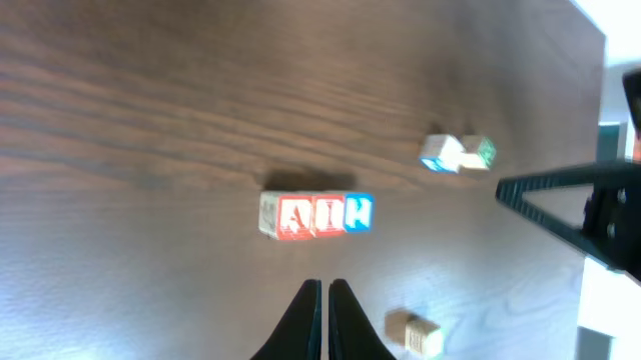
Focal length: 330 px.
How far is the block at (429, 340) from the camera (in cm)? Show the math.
True span ≈ 4.4 cm
Edge pixels: (405, 333), (443, 345)
Apparent span = √((443 − 405)² + (345 − 333)²) = 40 px
Distance = focal length × true span ÷ apparent span = 330 × 4.4 ÷ 40 = 36.3 cm
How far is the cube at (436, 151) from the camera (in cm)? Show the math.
True span ≈ 4.0 cm
Edge pixels: (422, 148), (459, 157)
Apparent span = √((459 − 422)² + (157 − 148)²) = 38 px
Distance = focal length × true span ÷ apparent span = 330 × 4.0 ÷ 38 = 34.7 cm
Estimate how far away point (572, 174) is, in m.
0.204
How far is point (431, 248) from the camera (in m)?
0.390
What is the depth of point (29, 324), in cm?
17.5
